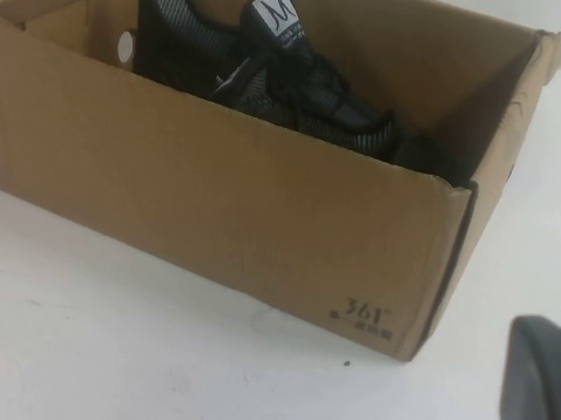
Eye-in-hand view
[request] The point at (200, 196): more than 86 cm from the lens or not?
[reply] No
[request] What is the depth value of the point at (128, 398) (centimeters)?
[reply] Roughly 35.0 cm.
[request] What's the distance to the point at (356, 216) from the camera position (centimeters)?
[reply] Around 34.2 cm.
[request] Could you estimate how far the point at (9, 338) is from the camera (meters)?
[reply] Approximately 0.372 m.
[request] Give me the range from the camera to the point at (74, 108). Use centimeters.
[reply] The camera is 40.1 cm from the point at (74, 108).
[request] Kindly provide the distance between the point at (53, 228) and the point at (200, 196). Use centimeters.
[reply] Approximately 11.4 cm.
